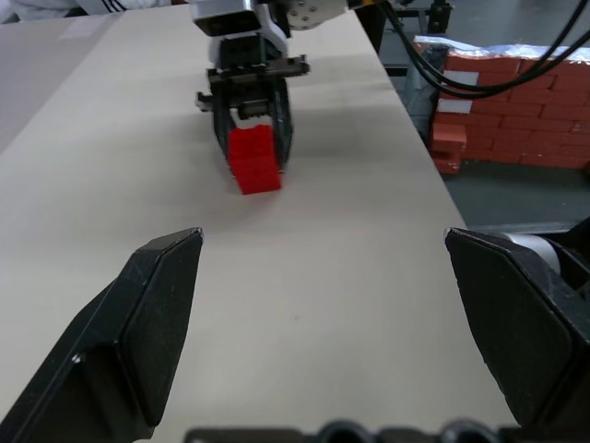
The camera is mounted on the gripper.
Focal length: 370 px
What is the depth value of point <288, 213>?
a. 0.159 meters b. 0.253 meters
b. 0.253 meters
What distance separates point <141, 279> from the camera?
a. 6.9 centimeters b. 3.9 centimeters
a. 6.9 centimeters
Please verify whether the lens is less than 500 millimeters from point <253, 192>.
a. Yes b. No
a. Yes
